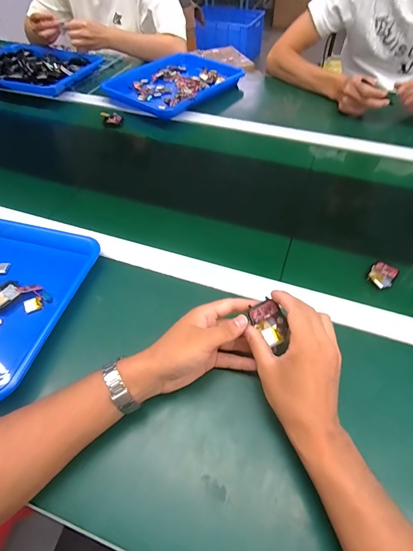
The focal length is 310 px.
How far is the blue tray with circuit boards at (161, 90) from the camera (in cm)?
81.4
